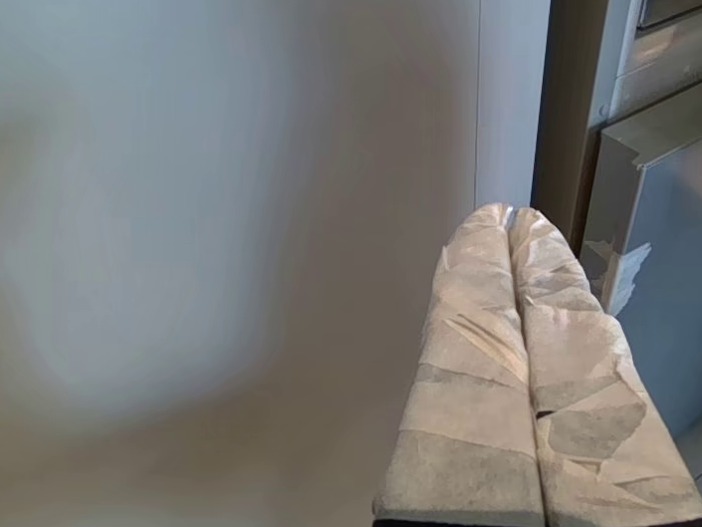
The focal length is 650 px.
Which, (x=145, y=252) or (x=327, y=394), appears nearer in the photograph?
(x=145, y=252)

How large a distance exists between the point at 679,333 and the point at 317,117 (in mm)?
588

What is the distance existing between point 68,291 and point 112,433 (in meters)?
0.13

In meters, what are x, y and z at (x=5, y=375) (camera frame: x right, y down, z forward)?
(-0.194, 0.064, 0.402)

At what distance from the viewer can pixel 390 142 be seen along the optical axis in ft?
1.45

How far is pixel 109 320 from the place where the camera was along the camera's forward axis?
1.358 feet

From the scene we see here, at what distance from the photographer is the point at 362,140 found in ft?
1.41

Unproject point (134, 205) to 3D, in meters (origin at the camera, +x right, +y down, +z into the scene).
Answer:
(-0.116, -0.032, 0.375)

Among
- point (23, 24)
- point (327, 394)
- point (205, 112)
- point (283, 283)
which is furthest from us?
point (327, 394)

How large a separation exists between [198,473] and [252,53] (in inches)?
14.02

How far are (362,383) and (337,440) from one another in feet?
0.25

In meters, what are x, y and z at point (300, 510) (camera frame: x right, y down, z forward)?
(-0.051, 0.255, 0.687)

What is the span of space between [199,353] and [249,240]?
0.09m

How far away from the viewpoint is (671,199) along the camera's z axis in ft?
1.76

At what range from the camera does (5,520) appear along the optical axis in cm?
47.6

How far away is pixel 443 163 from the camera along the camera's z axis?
480 millimetres

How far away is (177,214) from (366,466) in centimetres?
41.2

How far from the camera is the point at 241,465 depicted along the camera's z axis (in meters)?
0.58

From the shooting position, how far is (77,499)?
500 millimetres

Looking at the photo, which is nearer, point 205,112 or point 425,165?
point 205,112

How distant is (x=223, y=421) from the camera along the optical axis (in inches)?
20.84

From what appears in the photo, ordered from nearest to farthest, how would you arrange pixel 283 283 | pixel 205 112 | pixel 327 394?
pixel 205 112
pixel 283 283
pixel 327 394
